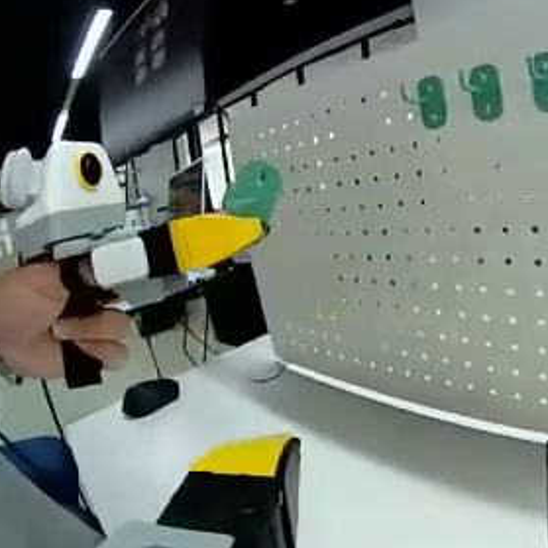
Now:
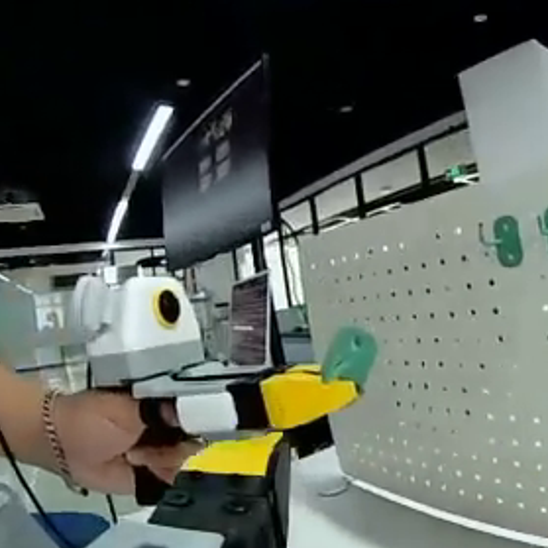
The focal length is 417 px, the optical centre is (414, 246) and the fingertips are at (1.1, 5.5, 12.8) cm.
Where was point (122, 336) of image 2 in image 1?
[45, 201]
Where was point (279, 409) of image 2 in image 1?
[187, 250]
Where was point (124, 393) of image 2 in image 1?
[48, 259]
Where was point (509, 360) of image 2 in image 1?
[433, 224]
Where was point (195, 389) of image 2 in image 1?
[110, 241]
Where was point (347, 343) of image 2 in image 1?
[252, 177]
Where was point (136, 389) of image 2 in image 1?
[57, 251]
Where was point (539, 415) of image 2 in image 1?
[463, 283]
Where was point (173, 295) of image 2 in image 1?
[96, 158]
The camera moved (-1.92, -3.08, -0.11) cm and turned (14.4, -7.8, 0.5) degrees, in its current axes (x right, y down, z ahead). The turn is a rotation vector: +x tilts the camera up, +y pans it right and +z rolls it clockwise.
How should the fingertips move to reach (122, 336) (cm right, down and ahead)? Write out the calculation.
Same point in image 1: (45, 201)
Lens distortion: too large to triangulate
Depth ≈ 19.7 cm
Right of the camera ≈ -17.2 cm
Down from the camera ≈ 5.3 cm
Offset = (right, down, depth) − fingertips = (-17.2, 5.3, 19.7) − (1.1, 5.5, 12.8) = (-18.3, -0.2, 6.9) cm
Between the fingers? no
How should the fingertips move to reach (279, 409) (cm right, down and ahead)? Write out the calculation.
Same point in image 1: (187, 250)
Lens distortion: too large to triangulate
Depth ≈ 19.2 cm
Right of the camera ≈ -6.8 cm
Down from the camera ≈ 8.3 cm
Offset = (right, down, depth) − fingertips = (-6.8, 8.3, 19.2) − (1.1, 5.5, 12.8) = (-7.9, 2.8, 6.4) cm
Between the fingers? no
